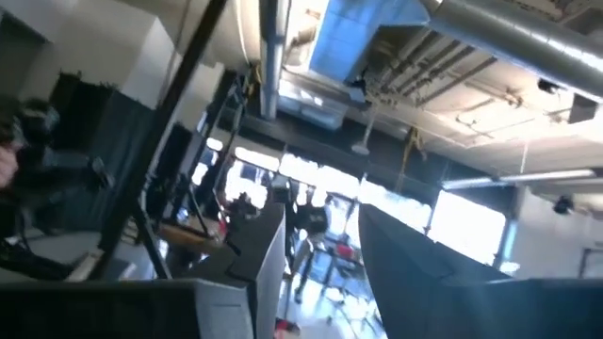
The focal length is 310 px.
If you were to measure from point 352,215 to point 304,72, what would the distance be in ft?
7.568

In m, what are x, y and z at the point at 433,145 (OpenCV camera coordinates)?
(2.098, -0.345, 4.789)

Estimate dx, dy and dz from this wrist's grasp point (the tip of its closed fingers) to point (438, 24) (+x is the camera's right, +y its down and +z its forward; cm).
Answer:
(85.5, -91.3, 178.9)

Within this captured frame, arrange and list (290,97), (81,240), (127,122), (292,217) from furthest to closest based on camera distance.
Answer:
(290,97) → (127,122) → (81,240) → (292,217)

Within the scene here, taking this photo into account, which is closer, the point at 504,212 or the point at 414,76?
the point at 414,76

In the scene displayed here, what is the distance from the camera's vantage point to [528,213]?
4.674 m

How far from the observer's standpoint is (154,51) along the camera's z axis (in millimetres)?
4003

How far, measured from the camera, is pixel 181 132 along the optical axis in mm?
3861

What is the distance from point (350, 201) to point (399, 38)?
265.7cm

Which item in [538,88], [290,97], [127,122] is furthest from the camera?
[290,97]

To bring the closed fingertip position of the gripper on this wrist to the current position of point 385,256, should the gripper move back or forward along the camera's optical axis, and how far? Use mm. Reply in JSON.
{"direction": "back", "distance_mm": 25}

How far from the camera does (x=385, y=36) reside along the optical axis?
3.003 meters

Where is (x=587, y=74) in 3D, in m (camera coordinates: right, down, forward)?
(1.773, -0.570, 1.874)

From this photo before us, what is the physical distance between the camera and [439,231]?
4.818 meters

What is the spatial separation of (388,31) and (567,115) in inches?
77.20

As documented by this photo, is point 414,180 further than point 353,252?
Yes

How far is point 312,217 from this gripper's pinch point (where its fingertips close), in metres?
0.528

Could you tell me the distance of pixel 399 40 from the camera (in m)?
3.000

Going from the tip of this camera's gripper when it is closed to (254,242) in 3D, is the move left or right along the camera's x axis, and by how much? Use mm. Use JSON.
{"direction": "left", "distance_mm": 21}

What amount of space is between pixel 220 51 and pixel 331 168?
2.430 m

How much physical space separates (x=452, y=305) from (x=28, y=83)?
487.7cm

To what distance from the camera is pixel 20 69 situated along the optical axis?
3.595 meters

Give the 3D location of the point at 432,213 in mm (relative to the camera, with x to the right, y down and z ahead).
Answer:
(2124, 729, 4880)

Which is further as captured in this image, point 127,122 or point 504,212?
point 504,212

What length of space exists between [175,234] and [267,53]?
220.7 cm

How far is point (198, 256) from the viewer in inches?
67.53

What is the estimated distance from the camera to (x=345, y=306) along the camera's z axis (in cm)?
408.2
